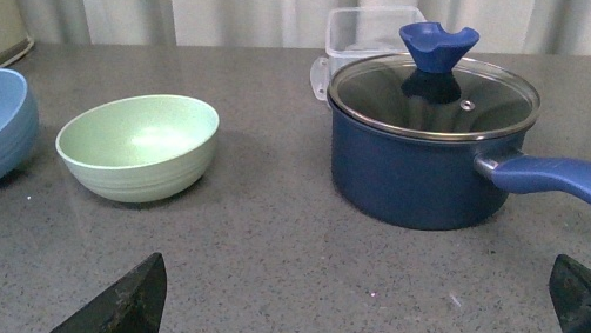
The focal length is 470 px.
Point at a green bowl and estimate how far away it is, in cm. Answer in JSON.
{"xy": [139, 148], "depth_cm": 45.5}
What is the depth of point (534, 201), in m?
0.40
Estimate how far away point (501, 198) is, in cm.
36.5
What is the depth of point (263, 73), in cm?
67.6
